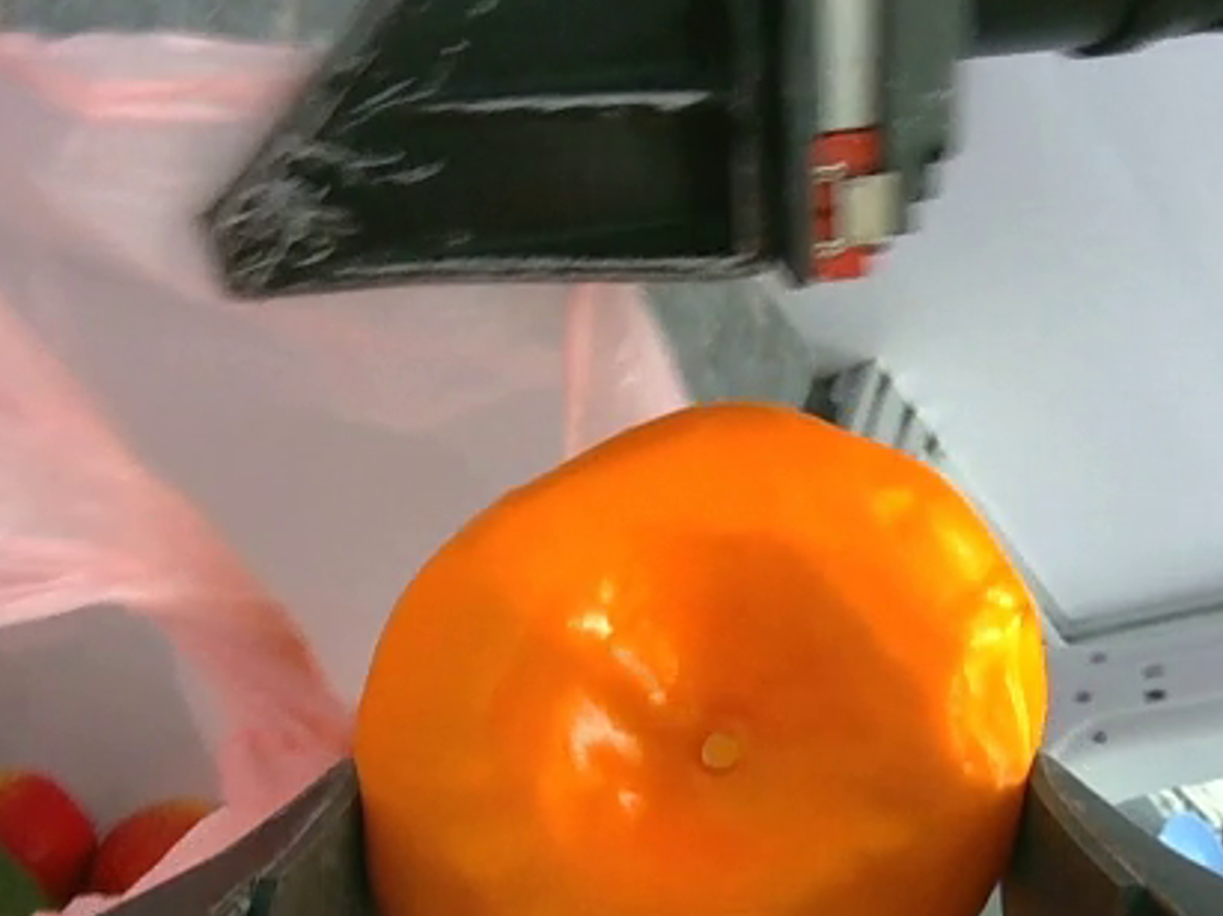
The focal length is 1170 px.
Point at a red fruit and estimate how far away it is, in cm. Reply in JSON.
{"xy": [25, 813], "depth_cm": 29.0}
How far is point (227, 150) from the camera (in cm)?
17.0
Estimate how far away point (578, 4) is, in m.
0.158
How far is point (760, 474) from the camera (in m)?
0.132
